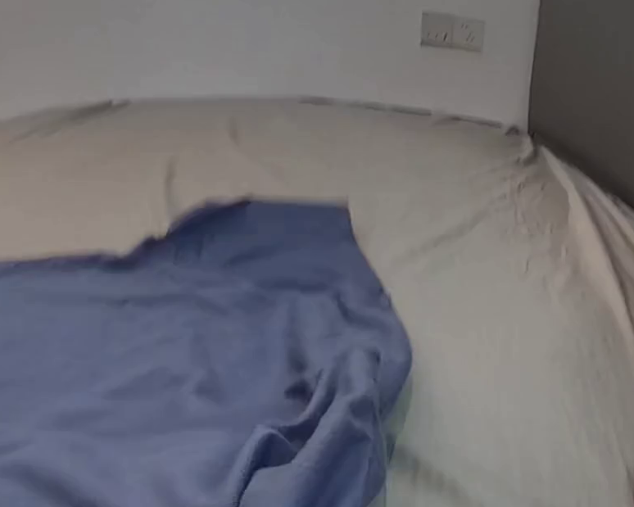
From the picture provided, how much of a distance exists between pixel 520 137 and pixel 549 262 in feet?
2.635

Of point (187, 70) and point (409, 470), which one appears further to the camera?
point (187, 70)

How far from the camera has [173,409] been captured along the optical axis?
0.743 ft

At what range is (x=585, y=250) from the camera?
52.7 cm

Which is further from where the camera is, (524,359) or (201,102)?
(201,102)

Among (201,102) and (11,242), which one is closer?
(11,242)

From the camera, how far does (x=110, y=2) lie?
1274 millimetres

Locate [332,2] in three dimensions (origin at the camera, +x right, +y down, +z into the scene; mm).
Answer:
(63, -729, 1252)

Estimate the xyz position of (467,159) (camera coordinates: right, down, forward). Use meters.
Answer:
(0.279, -0.186, 0.854)

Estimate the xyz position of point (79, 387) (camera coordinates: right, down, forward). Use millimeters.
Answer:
(-140, 74, 241)

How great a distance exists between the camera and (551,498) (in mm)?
218

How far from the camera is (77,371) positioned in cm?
25.7

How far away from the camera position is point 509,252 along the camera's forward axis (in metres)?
0.498

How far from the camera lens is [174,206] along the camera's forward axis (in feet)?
1.855

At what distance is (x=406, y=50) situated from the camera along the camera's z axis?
129.2 cm

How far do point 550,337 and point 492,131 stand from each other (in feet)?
3.105

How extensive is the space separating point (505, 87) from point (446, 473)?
1.323 meters

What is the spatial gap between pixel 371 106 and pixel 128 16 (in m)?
0.786

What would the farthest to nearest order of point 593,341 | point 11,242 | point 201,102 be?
point 201,102 > point 11,242 > point 593,341

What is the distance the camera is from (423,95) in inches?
52.84

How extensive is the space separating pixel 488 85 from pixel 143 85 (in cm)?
103.2

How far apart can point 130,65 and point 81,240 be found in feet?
3.647

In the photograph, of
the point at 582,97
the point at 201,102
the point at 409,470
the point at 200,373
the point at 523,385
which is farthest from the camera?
the point at 201,102
